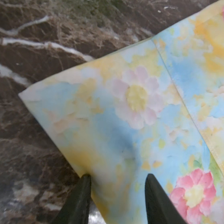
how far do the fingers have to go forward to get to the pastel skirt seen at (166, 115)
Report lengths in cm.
About 4.4 cm, forward only.

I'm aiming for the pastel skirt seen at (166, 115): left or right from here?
I'd say right.

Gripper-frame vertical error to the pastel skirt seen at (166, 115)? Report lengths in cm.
Move 2.7 cm up.

